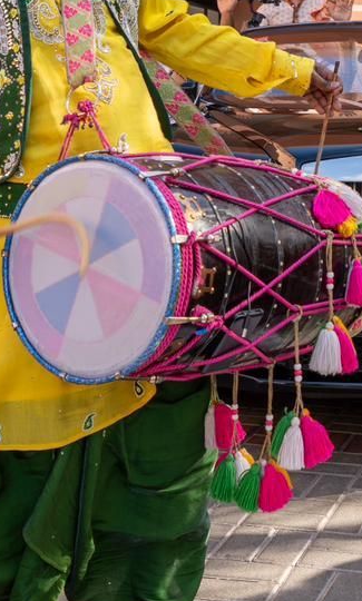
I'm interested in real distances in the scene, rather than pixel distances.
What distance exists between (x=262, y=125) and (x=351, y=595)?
101 inches

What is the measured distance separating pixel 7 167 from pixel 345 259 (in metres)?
0.80

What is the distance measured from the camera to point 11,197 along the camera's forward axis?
2975mm

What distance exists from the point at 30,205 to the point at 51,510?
26.9 inches

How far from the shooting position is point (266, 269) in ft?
9.81

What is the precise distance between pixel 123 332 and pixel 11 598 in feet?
2.36

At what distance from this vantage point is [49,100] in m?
2.96

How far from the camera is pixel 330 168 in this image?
5.28m

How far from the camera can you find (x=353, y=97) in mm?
6325

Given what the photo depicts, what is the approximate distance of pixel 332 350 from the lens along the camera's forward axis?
122 inches

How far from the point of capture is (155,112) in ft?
10.5

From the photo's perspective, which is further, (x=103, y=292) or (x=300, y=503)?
(x=300, y=503)

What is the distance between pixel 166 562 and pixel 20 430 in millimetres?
531

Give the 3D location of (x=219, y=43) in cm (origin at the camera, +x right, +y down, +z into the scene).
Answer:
(10, -63, 337)

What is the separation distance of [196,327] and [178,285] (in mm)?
124

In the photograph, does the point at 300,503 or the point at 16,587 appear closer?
the point at 16,587

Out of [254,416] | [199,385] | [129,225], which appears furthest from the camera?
[254,416]

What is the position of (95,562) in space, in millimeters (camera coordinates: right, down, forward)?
(-197, 596, 3212)

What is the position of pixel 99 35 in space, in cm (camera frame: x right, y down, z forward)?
(-18, -60, 309)

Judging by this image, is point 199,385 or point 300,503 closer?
point 199,385

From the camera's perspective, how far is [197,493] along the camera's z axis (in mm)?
3237

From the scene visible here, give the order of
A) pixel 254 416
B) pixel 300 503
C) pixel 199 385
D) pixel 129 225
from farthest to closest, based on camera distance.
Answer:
pixel 254 416, pixel 300 503, pixel 199 385, pixel 129 225

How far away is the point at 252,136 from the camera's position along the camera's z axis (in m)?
5.52
